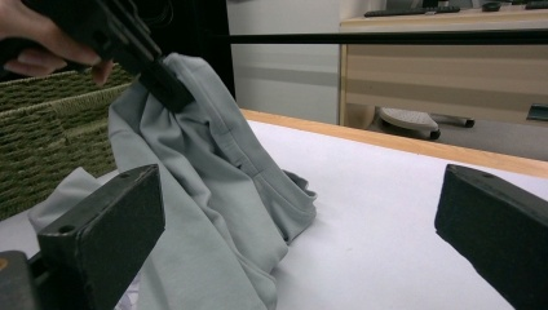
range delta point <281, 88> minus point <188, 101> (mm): 1430
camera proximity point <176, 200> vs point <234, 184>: point <176, 200>
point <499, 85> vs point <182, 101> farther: point <499, 85>
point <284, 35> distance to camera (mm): 1224
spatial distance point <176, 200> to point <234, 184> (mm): 61
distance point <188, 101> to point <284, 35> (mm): 1118
